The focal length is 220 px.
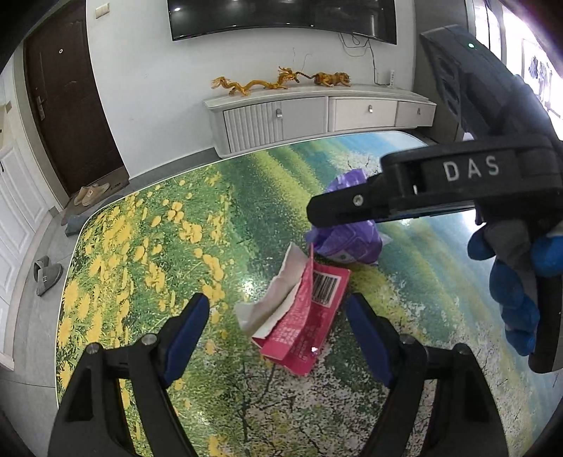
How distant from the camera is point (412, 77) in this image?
1.297 m

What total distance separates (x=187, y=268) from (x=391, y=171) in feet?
0.520

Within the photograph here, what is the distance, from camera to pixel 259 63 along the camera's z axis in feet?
3.114

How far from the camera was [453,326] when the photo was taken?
0.355 ft

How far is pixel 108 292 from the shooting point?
0.490ft

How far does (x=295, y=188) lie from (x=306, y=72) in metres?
1.320

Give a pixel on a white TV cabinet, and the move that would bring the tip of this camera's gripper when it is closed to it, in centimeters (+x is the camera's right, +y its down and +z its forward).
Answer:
[317, 113], offset (21.1, -71.5, 90.1)

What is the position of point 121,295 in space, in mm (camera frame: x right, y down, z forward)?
(-138, 52, 148)

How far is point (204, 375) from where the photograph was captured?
0.353ft

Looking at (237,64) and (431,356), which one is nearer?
(431,356)

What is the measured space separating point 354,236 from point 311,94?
43.73 inches

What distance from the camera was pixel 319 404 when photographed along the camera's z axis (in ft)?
0.305

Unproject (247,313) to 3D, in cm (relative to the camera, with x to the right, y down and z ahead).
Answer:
(-1.6, 3.9, 10.6)

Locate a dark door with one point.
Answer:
[67, 105]

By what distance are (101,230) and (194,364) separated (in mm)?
220

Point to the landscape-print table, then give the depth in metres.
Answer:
(148, 253), 0.178 metres

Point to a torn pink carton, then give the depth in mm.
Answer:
[303,316], 103 mm

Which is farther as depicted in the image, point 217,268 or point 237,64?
point 237,64

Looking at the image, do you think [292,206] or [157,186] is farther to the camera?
[157,186]

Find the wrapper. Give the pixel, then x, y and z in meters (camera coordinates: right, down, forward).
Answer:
(352,239), at (0.044, 0.001, 0.124)

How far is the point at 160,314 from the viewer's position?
13.7cm

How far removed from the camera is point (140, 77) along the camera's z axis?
2.443 ft
